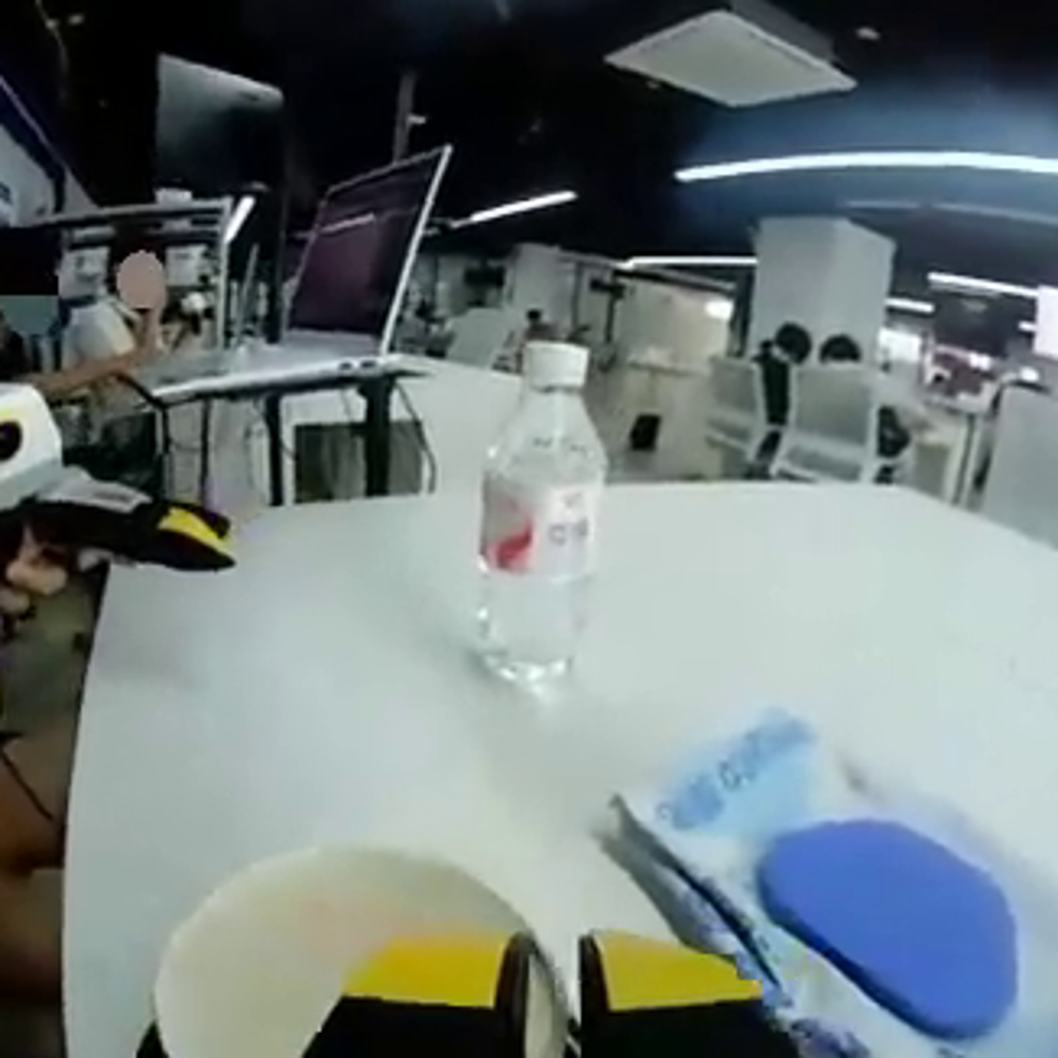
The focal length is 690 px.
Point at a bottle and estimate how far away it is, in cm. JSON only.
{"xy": [546, 468], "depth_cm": 32.3}
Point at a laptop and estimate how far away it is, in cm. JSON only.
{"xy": [342, 306], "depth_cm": 72.8}
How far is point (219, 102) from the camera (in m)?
1.105
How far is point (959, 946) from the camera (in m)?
0.189
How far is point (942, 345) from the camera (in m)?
3.075
